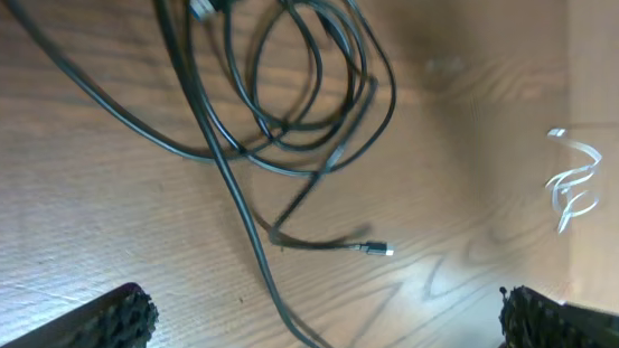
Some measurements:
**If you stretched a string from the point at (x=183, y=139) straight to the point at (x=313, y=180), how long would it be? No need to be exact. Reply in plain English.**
About 11 centimeters.

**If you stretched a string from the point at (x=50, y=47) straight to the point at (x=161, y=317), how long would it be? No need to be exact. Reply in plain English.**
About 16 centimeters.

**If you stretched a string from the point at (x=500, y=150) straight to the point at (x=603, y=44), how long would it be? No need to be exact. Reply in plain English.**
About 38 centimeters.

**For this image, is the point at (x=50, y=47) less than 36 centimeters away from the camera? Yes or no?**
yes

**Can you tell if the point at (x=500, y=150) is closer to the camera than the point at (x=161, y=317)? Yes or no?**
no

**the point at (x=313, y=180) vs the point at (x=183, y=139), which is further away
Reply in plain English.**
The point at (x=313, y=180) is deeper.

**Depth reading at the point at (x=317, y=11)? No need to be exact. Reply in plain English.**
Estimated at 30 centimeters.

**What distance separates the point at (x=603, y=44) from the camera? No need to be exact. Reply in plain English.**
Roughly 67 centimeters from the viewpoint.

